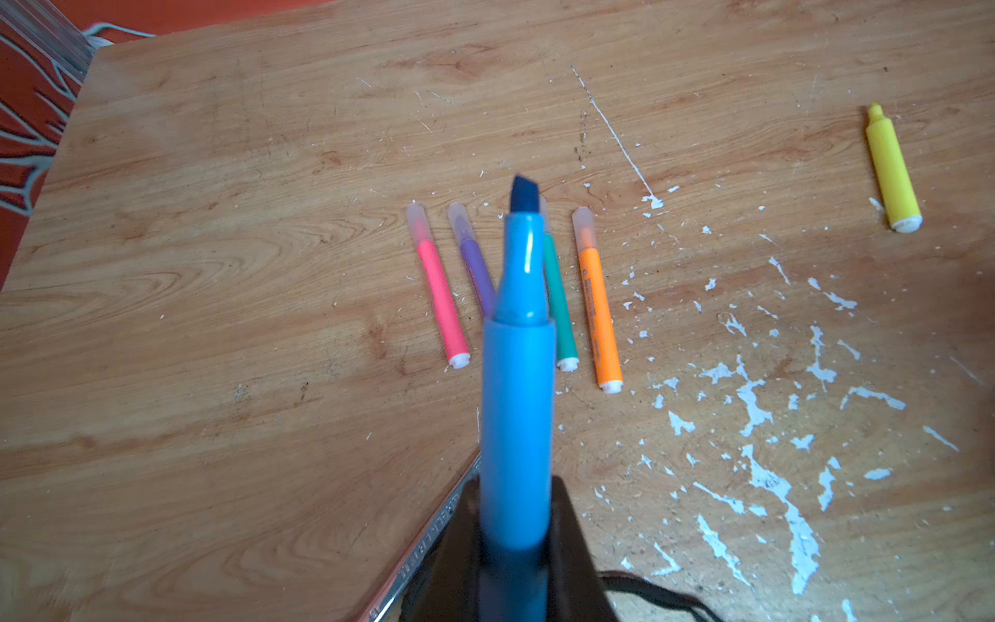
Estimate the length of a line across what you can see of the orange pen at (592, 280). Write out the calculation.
Real size ≈ 13.4 cm
Edge pixels: (579, 207), (612, 393)
Apparent size = √((612 − 579)² + (393 − 207)²) = 189 px
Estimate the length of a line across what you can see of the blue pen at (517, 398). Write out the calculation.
Real size ≈ 1.4 cm
Edge pixels: (482, 397), (552, 399)
Apparent size = √((552 − 482)² + (399 − 397)²) = 70 px
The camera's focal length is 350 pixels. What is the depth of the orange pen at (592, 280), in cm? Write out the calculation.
Depth = focal length × real size / apparent size = 350 × 13.4 / 189 = 24.8 cm
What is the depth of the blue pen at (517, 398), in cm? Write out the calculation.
Depth = focal length × real size / apparent size = 350 × 1.4 / 70 = 7.0 cm
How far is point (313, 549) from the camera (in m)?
0.213
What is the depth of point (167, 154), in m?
0.348
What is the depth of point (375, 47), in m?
0.391
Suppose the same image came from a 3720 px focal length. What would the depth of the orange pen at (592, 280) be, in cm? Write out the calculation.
Depth = focal length × real size / apparent size = 3720 × 13.4 / 189 = 263.7 cm
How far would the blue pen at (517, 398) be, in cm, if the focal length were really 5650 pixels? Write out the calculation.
Depth = focal length × real size / apparent size = 5650 × 1.4 / 70 = 113.0 cm
